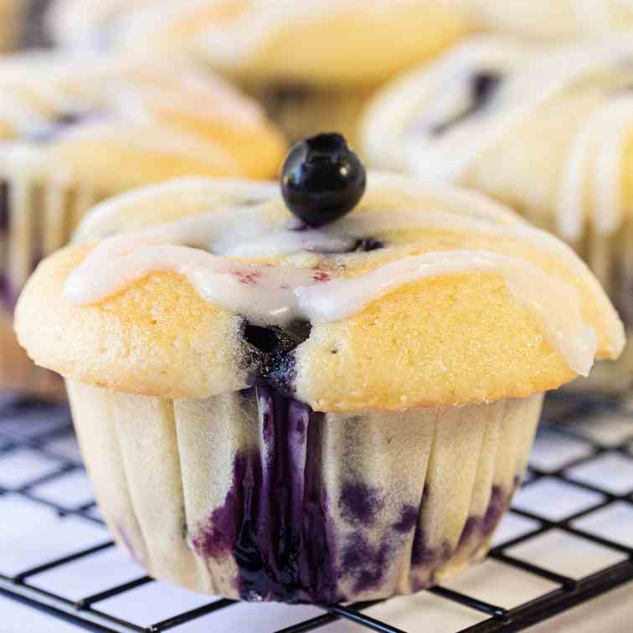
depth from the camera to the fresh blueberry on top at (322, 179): 24cm.
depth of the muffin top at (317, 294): 23cm.
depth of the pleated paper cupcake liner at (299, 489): 23cm.
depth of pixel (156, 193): 26cm.
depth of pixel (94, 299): 23cm.
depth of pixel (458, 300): 23cm.
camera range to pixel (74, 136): 31cm.
